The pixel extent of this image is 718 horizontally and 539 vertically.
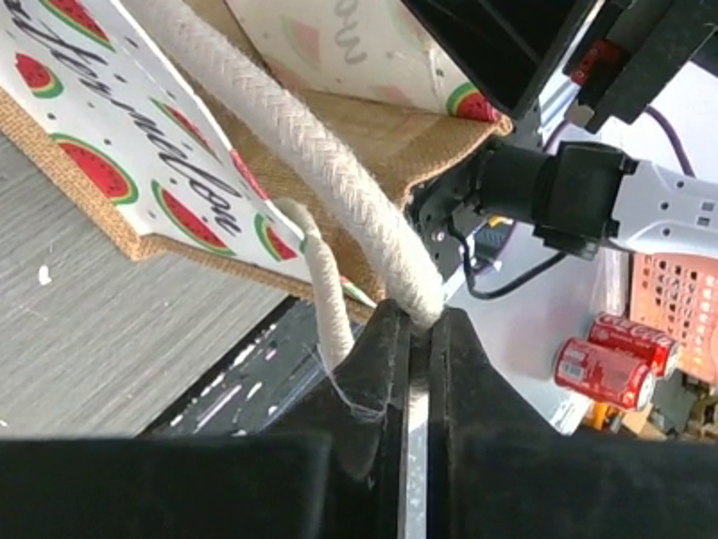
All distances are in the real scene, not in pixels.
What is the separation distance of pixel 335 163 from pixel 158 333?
297mm

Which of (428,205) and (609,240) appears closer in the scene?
(609,240)

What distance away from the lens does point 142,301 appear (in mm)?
386

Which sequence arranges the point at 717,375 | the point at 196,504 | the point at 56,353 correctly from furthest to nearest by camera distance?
the point at 717,375, the point at 56,353, the point at 196,504

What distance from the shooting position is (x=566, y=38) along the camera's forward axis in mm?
155

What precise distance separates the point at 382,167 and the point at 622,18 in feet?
0.466

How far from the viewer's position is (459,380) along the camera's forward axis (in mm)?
97

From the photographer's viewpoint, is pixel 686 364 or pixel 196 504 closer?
pixel 196 504

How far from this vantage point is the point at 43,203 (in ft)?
1.078

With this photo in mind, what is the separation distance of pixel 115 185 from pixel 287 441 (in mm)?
314

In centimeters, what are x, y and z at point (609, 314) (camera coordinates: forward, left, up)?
(97.4, -35.7, -6.4)

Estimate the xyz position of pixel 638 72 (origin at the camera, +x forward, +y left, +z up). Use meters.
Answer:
(0.152, -0.064, 0.045)

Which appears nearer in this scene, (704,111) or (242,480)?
(242,480)

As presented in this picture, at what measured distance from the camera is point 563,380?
885mm

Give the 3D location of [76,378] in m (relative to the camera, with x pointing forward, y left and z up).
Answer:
(0.369, 0.141, -0.054)

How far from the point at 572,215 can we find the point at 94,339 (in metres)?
0.345

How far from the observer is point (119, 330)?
37.9 cm

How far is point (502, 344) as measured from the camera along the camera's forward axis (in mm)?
752

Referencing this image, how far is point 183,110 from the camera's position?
204mm

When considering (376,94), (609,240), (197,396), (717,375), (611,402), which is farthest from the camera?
(717,375)

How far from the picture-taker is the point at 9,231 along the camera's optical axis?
32.1 cm

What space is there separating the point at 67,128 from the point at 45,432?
158 millimetres

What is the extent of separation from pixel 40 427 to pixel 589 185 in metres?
0.394
